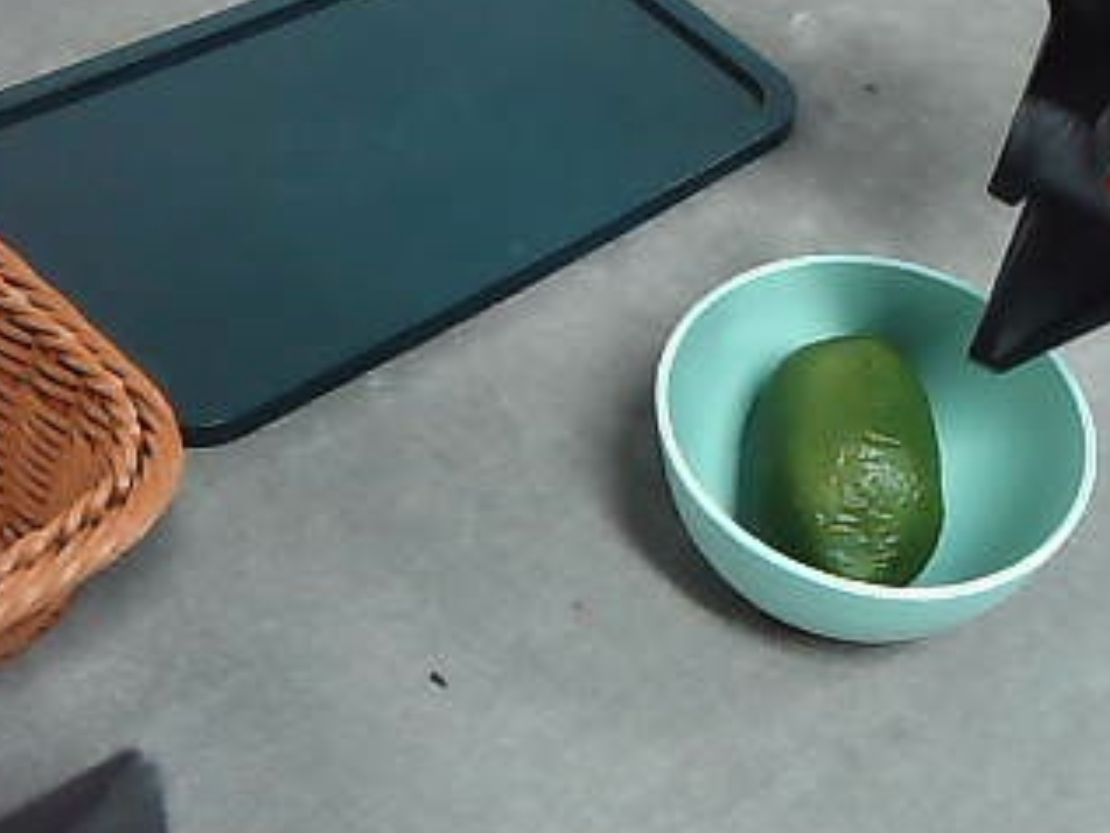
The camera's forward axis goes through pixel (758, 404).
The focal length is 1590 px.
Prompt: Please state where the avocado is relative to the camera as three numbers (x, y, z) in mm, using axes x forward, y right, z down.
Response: (433, 22, 14)

